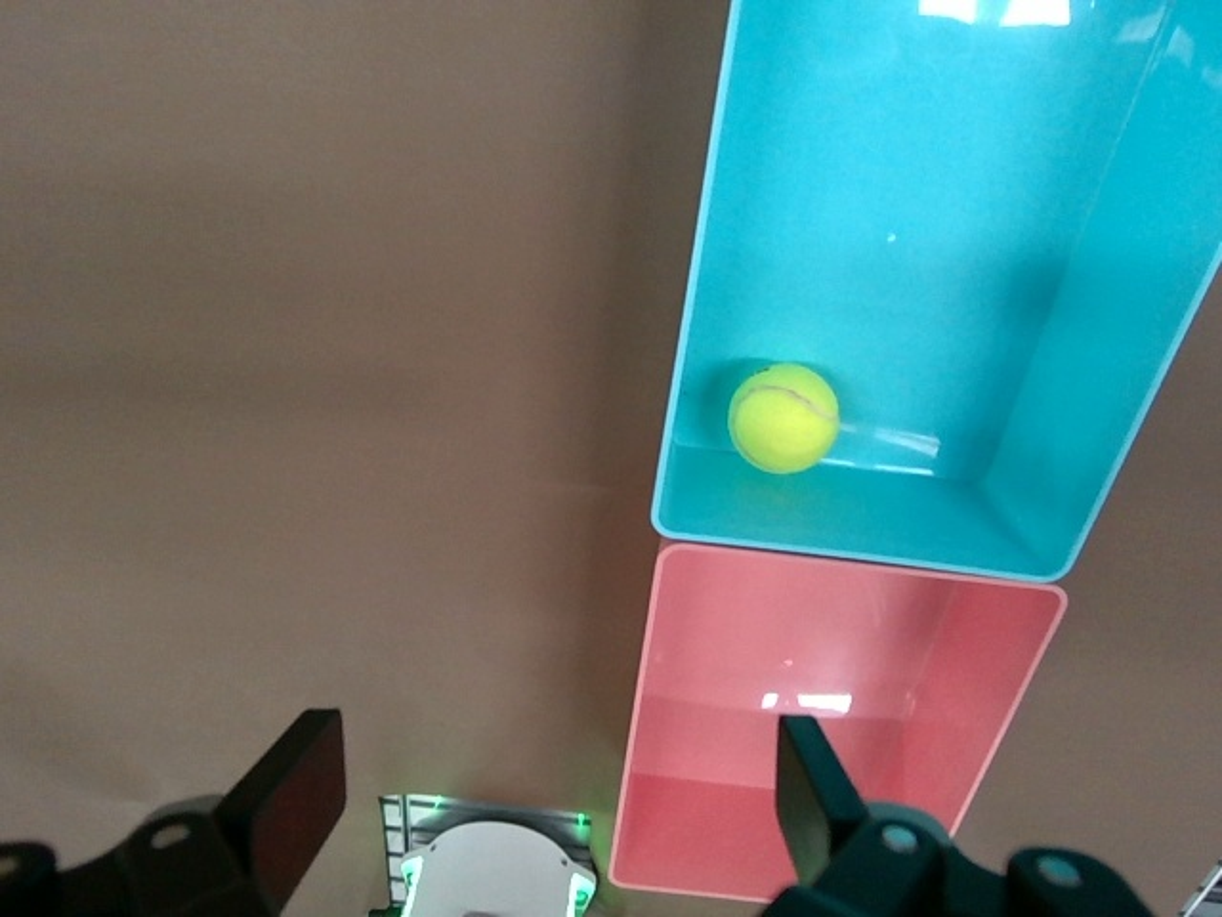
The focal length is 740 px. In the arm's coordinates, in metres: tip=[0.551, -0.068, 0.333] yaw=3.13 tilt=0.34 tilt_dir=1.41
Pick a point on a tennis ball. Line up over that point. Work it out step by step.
Tennis ball: at (783, 411)
Spot straight below the gripper: (620, 324)
Error right in the picture: about 0.095 m
Error up in the picture: about -0.035 m
Picture right, in the arm's axes = (cos(yaw), sin(yaw)) = (cos(3.13), sin(3.13)) = (-1.000, 0.012)
Picture up, in the arm's axes = (-sin(yaw), cos(yaw)) = (-0.012, -1.000)
Move = error right * picture right + error up * picture up = 0.095 * (-1.000, 0.012) + (-0.035) * (-0.012, -1.000) = (-0.095, 0.036) m
New position = tip + move = (0.551, -0.068) + (-0.095, 0.036) = (0.456, -0.032) m
Length of the move = sqrt((-0.095)^2 + 0.036^2) = 0.102 m
Lined up before the move (within 0.02 m)? 0.102 >= 0.02, so no
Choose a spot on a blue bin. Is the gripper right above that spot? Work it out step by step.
Blue bin: at (961, 209)
Spot straight below the gripper: (620, 324)
Error right in the picture: about 0.197 m
Error up in the picture: about 0.070 m
Picture right, in the arm's axes = (cos(yaw), sin(yaw)) = (cos(3.13), sin(3.13)) = (-1.000, 0.012)
Picture up, in the arm's axes = (-sin(yaw), cos(yaw)) = (-0.012, -1.000)
Move = error right * picture right + error up * picture up = 0.197 * (-1.000, 0.012) + 0.070 * (-0.012, -1.000) = (-0.198, -0.068) m
New position = tip + move = (0.551, -0.068) + (-0.198, -0.068) = (0.353, -0.136) m
Length of the move = sqrt((-0.198)^2 + (-0.068)^2) = 0.209 m
Lined up (within 0.02 m)? 0.209 >= 0.02, so no
